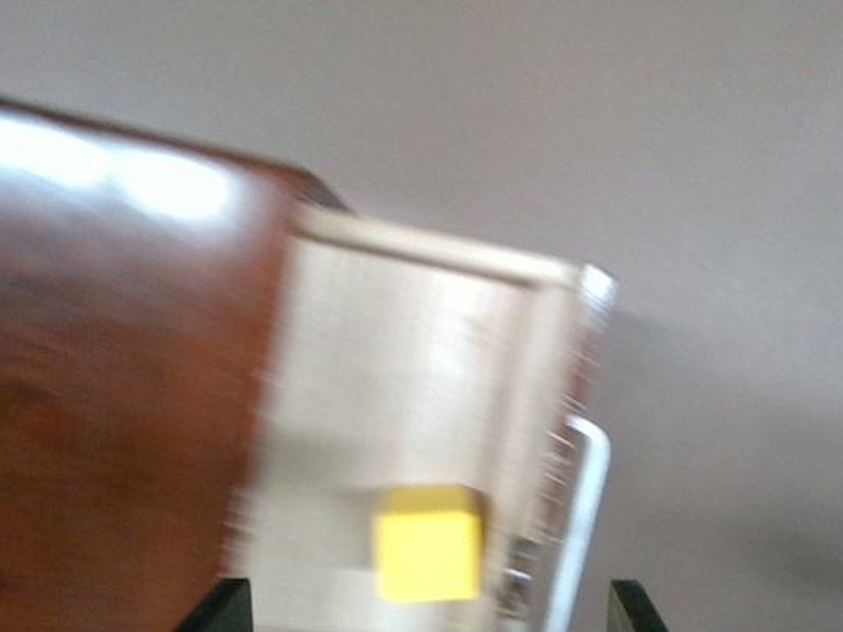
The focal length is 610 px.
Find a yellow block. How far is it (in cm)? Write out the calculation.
Position in the image: (426, 524)
Edges: (427, 485), (427, 599)
Apparent size = 599 - 485 = 114 px
True size ~ 5.8 cm
Distance = focal length * true size / apparent size = 610 * 5.8 / 114 = 31.0 cm
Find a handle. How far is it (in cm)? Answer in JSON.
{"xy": [596, 452], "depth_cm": 49.4}
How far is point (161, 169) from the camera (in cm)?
24.5
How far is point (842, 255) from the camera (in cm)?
48.1
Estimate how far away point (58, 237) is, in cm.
24.7
